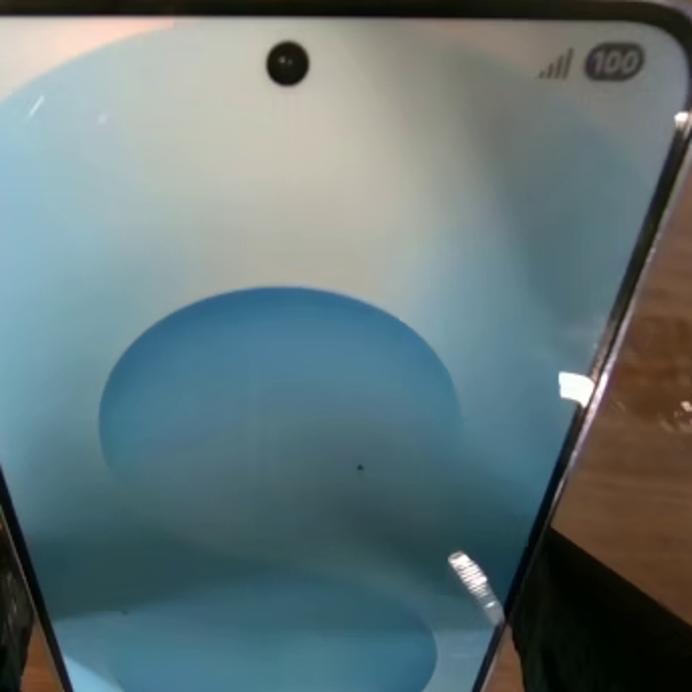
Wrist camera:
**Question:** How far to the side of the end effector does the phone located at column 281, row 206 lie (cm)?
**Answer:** right by 0.2

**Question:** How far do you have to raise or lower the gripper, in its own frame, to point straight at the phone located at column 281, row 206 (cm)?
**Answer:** up by 5.6

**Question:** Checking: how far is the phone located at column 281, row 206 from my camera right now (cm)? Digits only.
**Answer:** 6.1

